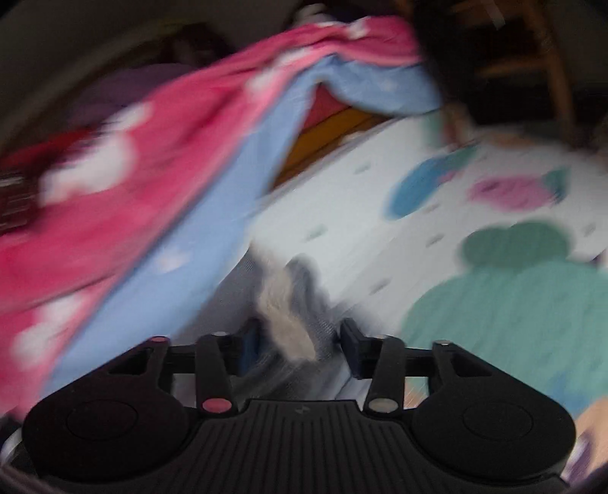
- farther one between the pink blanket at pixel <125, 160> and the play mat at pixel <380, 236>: play mat
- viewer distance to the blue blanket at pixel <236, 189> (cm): 42.4
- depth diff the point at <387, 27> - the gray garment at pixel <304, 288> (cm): 33.2
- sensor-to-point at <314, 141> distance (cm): 49.6
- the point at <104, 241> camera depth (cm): 32.4
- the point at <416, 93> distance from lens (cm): 59.6
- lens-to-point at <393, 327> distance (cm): 37.5
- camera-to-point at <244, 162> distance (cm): 41.9
